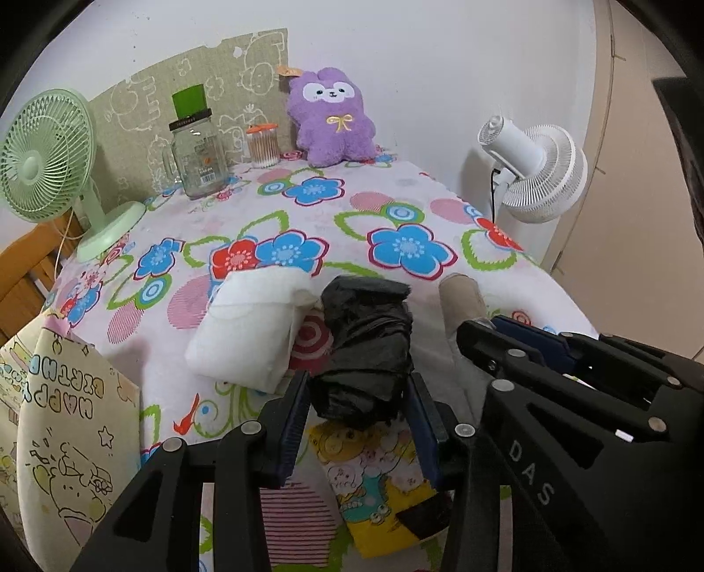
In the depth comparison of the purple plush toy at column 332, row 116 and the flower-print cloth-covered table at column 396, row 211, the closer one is the flower-print cloth-covered table.
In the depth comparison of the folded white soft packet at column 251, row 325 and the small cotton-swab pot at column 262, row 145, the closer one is the folded white soft packet.
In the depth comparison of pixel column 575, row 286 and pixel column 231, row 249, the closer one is pixel column 231, row 249.
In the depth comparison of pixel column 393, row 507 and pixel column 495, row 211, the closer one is pixel column 393, row 507.
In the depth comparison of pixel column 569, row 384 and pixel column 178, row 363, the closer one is pixel column 569, row 384.
